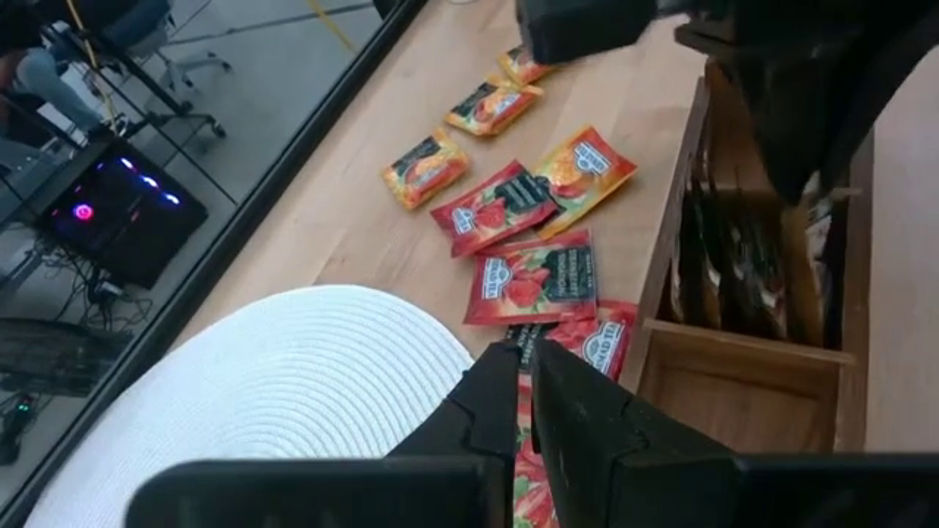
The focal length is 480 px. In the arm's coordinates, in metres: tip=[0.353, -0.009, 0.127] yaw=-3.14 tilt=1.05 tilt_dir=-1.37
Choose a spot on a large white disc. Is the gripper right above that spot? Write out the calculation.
Large white disc: pixel (264, 396)
Where the gripper would land: (594, 490)
Error right in the image ≈ -0.207 m
Error up in the image ≈ 0.074 m
Image right, in the arm's axes = (cos(yaw), sin(yaw)) = (cos(-3.14), sin(-3.14)) = (-1.000, -0.002)
Image up, in the arm's axes = (-sin(yaw), cos(yaw)) = (0.002, -1.000)
Move = error right × image right + error up × image up = -0.207 × (-1.000, -0.002) + 0.074 × (0.002, -1.000) = (0.207, -0.074) m
New position = tip + move = (0.353, -0.009) + (0.207, -0.074) = (0.560, -0.083) m
Distance to move = √(0.207² + (-0.074)²) = 0.220 m
Lined up (within 0.02 m)? 0.220 ≥ 0.02, so no
